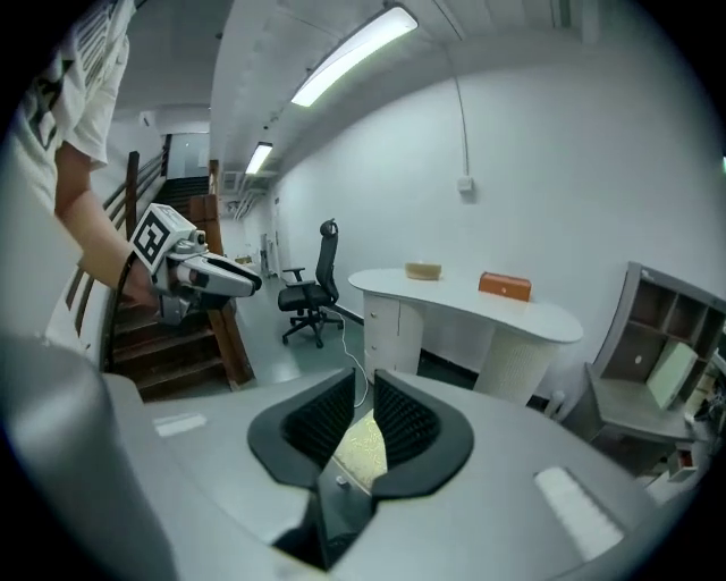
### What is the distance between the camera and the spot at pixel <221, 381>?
979 mm

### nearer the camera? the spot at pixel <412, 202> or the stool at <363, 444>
The stool at <363, 444>

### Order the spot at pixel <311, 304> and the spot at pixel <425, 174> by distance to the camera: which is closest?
The spot at pixel <425, 174>

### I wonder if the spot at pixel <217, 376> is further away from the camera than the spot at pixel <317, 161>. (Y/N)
N

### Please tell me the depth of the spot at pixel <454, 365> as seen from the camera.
1198 mm

